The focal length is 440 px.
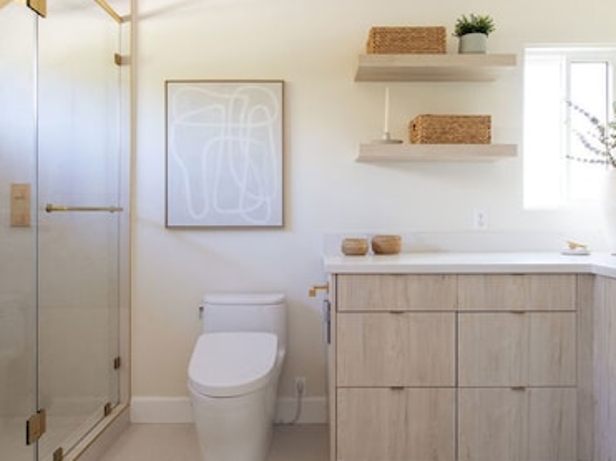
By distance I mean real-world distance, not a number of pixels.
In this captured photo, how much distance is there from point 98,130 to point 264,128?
822 millimetres

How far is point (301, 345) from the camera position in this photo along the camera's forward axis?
7.88 feet

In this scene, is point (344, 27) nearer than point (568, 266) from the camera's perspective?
No

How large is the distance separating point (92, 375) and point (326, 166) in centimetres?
156

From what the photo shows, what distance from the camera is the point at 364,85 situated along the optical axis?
234 cm

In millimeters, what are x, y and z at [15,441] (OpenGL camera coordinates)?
(-1103, -797, -1731)

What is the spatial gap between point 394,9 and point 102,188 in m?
1.79

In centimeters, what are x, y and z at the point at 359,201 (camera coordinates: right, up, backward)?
(28, 16, -237)

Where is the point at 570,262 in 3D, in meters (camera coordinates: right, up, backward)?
(1.09, -0.13, -1.81)

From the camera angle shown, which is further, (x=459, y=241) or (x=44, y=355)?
(x=459, y=241)

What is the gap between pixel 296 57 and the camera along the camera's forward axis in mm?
2343

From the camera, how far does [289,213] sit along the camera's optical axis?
2.38m

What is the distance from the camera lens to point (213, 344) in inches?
81.3

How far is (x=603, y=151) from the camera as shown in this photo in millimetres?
2195

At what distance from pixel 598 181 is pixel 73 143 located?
8.90ft

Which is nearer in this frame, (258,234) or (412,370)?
(412,370)

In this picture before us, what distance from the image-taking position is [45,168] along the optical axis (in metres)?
1.89

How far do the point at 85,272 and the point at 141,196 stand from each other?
49 cm

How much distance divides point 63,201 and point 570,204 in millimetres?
2559

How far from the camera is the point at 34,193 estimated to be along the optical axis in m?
1.85

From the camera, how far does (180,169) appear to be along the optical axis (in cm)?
236
